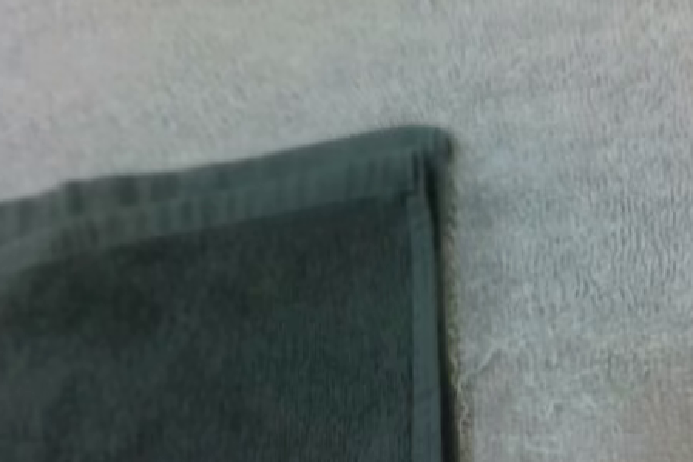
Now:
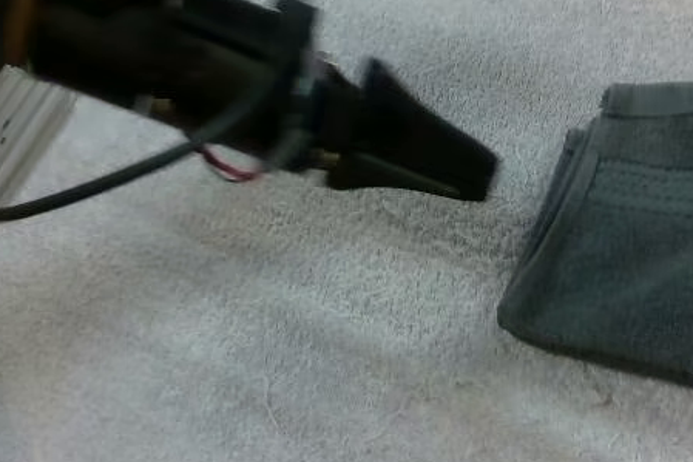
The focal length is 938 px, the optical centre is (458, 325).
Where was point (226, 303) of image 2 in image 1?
out of view
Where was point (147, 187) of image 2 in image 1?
out of view
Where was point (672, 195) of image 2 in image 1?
[185, 393]
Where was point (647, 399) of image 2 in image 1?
out of view
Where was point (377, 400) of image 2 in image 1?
out of view
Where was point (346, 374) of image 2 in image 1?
out of view
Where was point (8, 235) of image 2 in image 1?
out of view
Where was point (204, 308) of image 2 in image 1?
out of view
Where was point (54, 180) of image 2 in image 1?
out of view
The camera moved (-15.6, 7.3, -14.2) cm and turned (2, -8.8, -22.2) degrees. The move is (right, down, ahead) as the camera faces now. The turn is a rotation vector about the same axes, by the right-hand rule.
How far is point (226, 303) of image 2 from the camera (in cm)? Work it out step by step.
Match in image 1: out of view, so can't triangulate
Depth ≈ 56.8 cm
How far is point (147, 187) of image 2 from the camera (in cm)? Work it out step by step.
Match in image 1: out of view, so can't triangulate
Depth ≈ 63.9 cm
